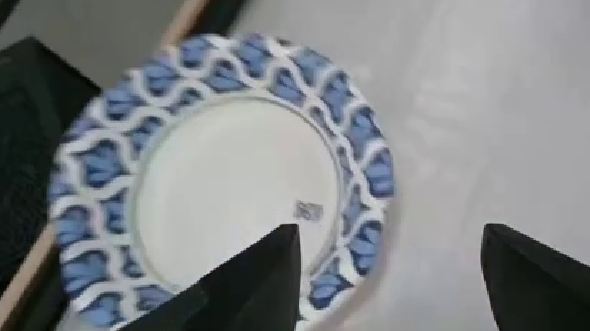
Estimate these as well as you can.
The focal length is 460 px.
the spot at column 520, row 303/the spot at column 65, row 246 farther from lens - The spot at column 65, row 246.
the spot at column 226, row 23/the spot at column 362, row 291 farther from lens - The spot at column 226, row 23.
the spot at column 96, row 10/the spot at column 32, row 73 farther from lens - The spot at column 96, row 10.
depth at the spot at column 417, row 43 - 12.6 in.
